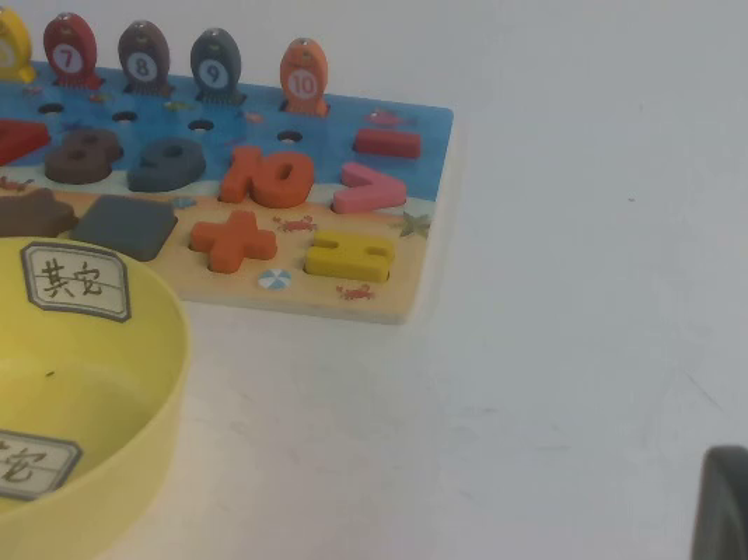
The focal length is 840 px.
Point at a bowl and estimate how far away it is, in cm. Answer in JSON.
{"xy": [94, 335], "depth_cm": 29.3}
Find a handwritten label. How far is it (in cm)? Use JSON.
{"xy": [70, 279], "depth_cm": 28.4}
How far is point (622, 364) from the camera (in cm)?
31.8
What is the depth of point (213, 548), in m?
0.25
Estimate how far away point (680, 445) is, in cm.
28.8
